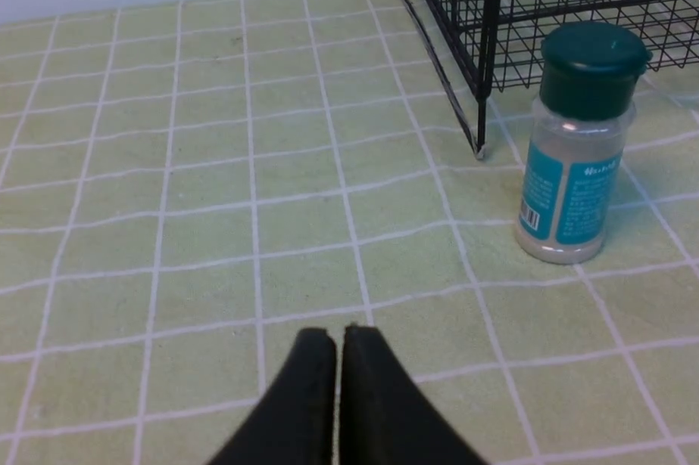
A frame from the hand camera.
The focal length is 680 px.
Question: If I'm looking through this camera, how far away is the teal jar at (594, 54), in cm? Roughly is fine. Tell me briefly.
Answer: From where the picture was taken, the teal jar at (594, 54) is about 25 centimeters away.

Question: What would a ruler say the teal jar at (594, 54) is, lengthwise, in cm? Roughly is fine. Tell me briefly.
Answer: Along its longest axis, the teal jar at (594, 54) measures 10 centimeters.

